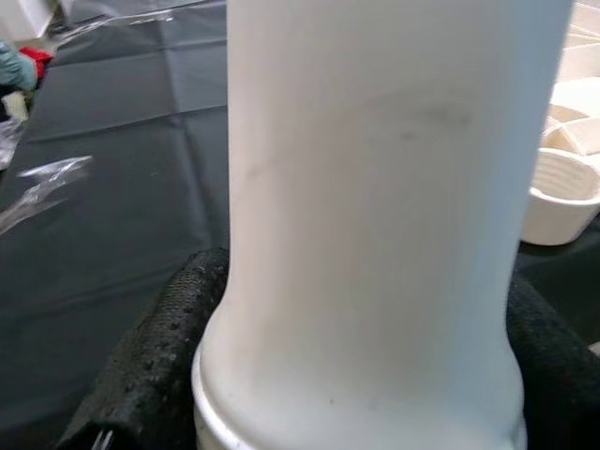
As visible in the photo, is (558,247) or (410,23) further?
(558,247)

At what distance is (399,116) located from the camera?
50 millimetres

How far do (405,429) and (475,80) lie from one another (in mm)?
50

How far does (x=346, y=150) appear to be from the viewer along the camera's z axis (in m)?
0.053

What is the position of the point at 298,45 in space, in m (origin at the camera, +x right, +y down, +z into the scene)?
(-0.001, -0.025, 0.053)

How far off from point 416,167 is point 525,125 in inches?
0.75

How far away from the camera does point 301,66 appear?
0.053 metres

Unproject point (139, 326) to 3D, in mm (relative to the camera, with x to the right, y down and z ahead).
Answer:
(-27, 17, 62)

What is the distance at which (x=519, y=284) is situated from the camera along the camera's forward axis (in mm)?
71

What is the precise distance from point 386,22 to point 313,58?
0.035 feet

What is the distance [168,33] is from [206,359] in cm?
55.2

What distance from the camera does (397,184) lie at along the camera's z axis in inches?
2.07

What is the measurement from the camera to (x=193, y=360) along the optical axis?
61 mm

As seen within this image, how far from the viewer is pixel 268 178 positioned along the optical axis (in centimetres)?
5.8

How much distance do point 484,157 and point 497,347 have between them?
30 mm

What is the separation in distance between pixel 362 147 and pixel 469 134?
1.5 cm

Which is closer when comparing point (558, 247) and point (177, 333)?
point (177, 333)

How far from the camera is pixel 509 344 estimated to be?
64 millimetres

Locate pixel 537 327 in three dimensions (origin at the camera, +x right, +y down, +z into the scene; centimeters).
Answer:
(3.9, 1.8, 6.3)

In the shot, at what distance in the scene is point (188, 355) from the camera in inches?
2.38
